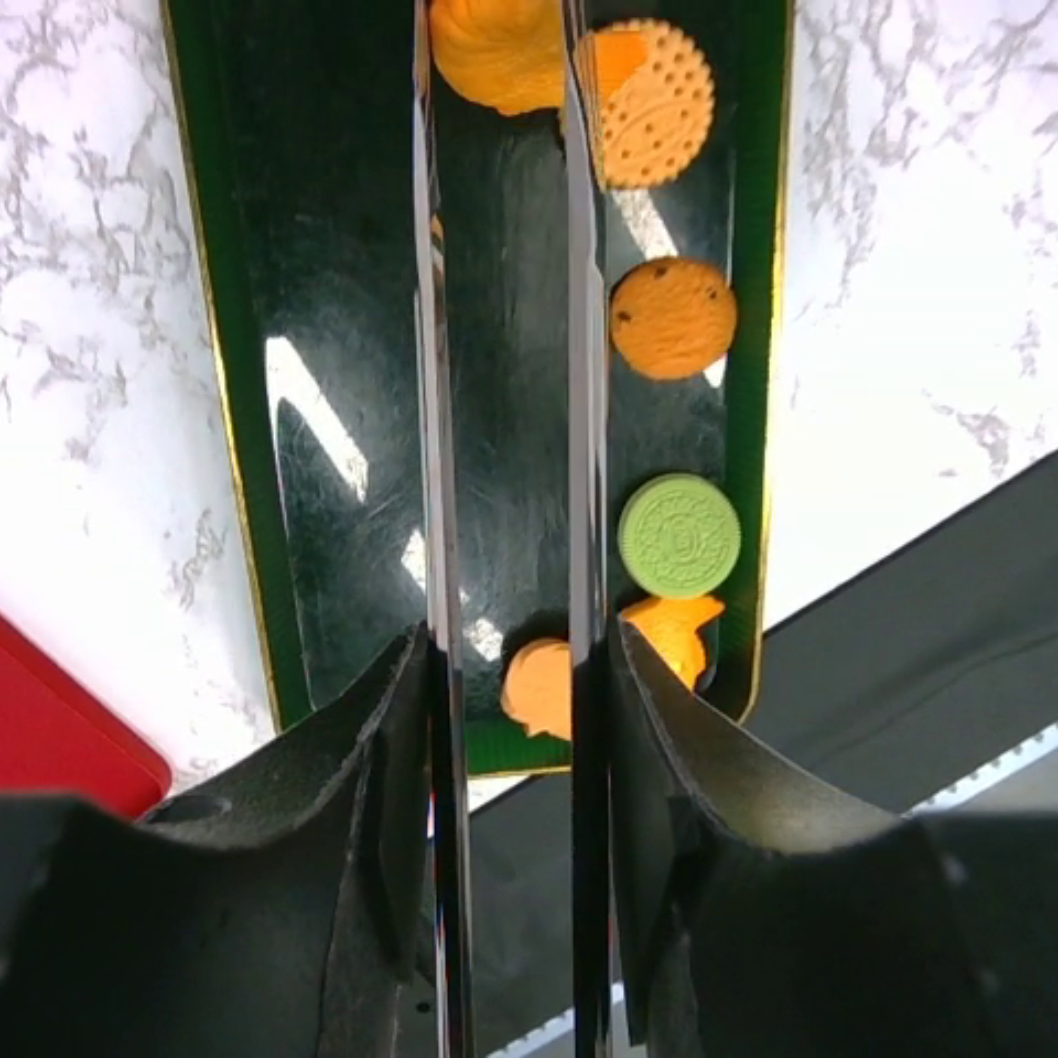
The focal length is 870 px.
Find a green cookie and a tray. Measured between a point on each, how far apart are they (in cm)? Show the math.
Green cookie: at (679, 530), depth: about 31.2 cm
Tray: at (292, 89), depth: about 26.5 cm
Difference in the image plane: about 18.7 cm
Depth difference = 31.2 - 26.5 = 4.7 cm
Straight-line distance = sqrt(difference in the image plane^2 + depth difference^2) = sqrt(18.7^2 + 4.7^2) = 19.3 cm
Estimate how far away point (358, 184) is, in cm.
27.6
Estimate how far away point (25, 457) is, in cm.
29.7
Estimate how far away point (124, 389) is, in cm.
29.3
